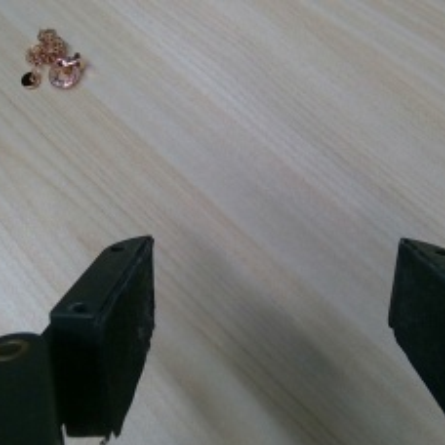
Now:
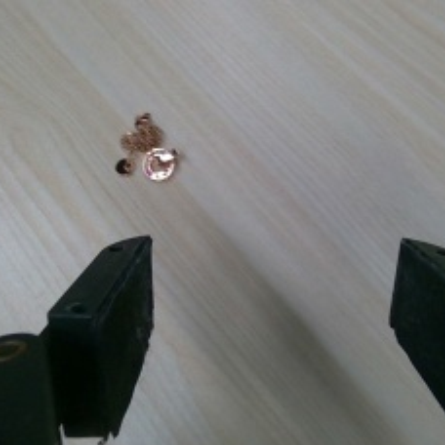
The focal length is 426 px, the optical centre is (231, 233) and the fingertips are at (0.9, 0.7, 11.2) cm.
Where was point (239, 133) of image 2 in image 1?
[143, 37]
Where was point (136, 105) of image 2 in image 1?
[40, 23]
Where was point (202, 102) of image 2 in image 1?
[104, 13]
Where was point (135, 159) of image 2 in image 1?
[40, 70]
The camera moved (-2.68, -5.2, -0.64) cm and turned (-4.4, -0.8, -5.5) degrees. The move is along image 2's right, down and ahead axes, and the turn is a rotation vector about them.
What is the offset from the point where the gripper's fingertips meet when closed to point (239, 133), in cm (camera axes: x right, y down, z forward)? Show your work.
Same point in image 1: (143, 37)
Lens distortion: small
With the camera's turn undone = (143, 37) rotated by (4.4, 0.8, 5.5) degrees = (167, -11)
Disparity in y = -11 - 133 = -144 px
Pixels from centre = -11 - 233 = -244 px
Depth = (focal length * move down - pixels from centre * move ahead) / disparity = (426 * (-5.2) - (-244) * (-0.64)) / (-144) = (-2215.2 - 156.16) / (-144) = -2371.36 / (-144) = 16.5 cm
Right of the camera = (x - centre x) * depth / focal length = (239 - 231) * 16.5 / 426 = 0.3 cm
Down from the camera = (y - centre y) * depth / focal length = (133 - 233) * 16.5 / 426 = -3.9 cm
From the fingertips = (right, down, depth) - fingertips = (0.3, -3.9, 16.5) - (0.9, 0.7, 11.2) = (-0.6, -4.6, 5.3) cm
Between the fingers? no
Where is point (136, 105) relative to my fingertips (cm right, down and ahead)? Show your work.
Same point in image 1: (40, 23)
Lens distortion: small
With the camera's turn undone = (40, 23) rotated by (4.4, 0.8, 5.5) degrees = (62, -36)
Disparity in y = -36 - 105 = -141 px
Pixels from centre = -36 - 233 = -269 px
Depth = (focal length * move down - pixels from centre * move ahead) / disparity = (426 * (-5.2) - (-269) * (-0.64)) / (-141) = (-2215.2 - 172.16) / (-141) = -2387.36 / (-141) = 16.9 cm
Right of the camera = (x - centre x) * depth / focal length = (136 - 231) * 16.9 / 426 = -3.8 cm
Down from the camera = (y - centre y) * depth / focal length = (105 - 233) * 16.9 / 426 = -5.1 cm
From the fingertips = (right, down, depth) - fingertips = (-3.8, -5.1, 16.9) - (0.9, 0.7, 11.2) = (-4.7, -5.8, 5.7) cm
Between the fingers? no
